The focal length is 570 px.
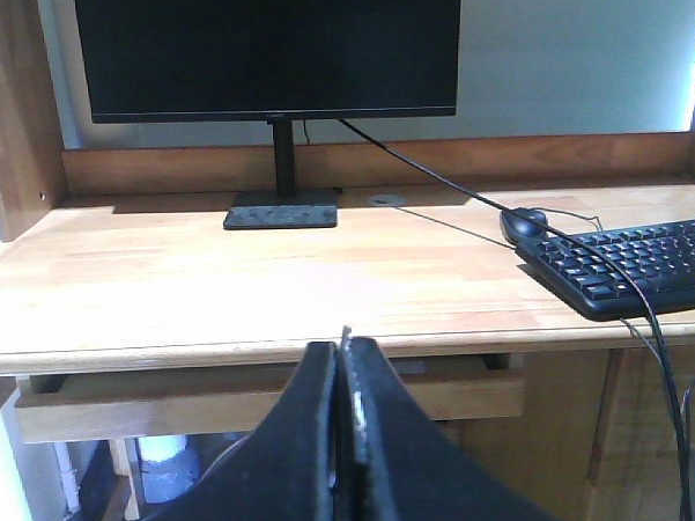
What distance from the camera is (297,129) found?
101.5 cm

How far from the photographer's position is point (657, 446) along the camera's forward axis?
2.213ft

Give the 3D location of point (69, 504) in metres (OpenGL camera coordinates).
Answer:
(-0.556, -0.488, -1.174)

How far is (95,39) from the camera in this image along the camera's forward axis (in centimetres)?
78.7

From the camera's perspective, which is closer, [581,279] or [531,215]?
[581,279]

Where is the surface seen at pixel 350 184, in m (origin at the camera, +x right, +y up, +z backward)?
(0.007, 0.140, -1.053)

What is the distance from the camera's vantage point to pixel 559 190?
1.01 metres

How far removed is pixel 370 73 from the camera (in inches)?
32.39

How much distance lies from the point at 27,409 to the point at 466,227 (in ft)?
1.98

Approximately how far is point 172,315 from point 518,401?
0.38 meters

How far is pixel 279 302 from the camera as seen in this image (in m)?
0.65

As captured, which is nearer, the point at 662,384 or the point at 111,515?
the point at 662,384

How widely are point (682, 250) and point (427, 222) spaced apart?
0.34 meters

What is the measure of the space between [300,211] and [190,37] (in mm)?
300

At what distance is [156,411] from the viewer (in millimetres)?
600

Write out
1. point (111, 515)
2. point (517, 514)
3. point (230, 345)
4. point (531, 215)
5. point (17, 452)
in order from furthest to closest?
point (111, 515), point (17, 452), point (531, 215), point (230, 345), point (517, 514)

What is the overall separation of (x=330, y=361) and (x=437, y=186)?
969mm

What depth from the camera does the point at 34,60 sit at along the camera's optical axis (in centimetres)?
89.8

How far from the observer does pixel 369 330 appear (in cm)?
58.9

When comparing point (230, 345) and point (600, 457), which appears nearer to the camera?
point (230, 345)

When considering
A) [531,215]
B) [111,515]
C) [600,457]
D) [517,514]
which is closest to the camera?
[517,514]

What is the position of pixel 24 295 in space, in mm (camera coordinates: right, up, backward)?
(-373, -41, -668)

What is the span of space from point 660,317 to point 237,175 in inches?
27.76
